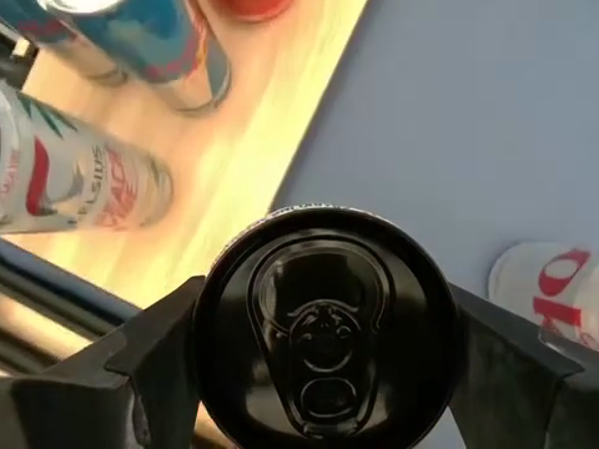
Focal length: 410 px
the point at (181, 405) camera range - 8 cm
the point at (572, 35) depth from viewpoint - 32 cm
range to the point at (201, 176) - 28 cm
